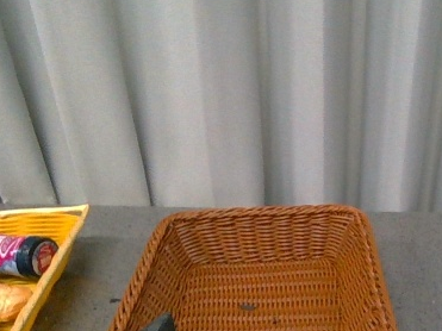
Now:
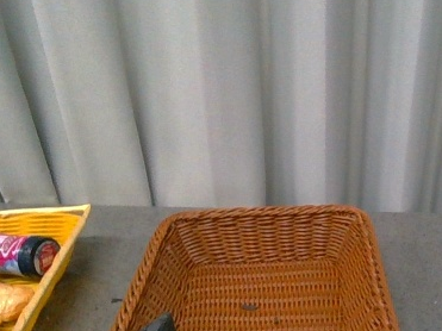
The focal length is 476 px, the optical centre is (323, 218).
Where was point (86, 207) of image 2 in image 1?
[84, 208]
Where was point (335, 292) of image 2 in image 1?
[333, 291]
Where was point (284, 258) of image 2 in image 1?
[282, 258]
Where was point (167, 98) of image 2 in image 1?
[165, 98]
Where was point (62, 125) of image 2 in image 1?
[60, 126]
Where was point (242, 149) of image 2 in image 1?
[240, 149]
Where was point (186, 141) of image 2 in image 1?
[184, 141]
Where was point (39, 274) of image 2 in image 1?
[38, 274]
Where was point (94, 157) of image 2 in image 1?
[93, 158]
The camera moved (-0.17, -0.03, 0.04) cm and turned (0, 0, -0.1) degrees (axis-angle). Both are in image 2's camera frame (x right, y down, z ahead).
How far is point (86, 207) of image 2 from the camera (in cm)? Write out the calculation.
In image 1: (84, 208)
Lens distortion: small
Without the rotation = (84, 208) rotated by (0, 0, 0.1) degrees = (84, 208)
Parallax in x = 84 - 86 = -2 px, too small to triangulate
Estimated depth ≈ 58.8 cm
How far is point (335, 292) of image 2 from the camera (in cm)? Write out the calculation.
In image 1: (333, 291)
Lens distortion: small
Without the rotation = (333, 291) rotated by (0, 0, 0.1) degrees = (333, 291)
Parallax in x = 333 - 335 = -2 px, too small to triangulate
Estimated depth ≈ 53.5 cm
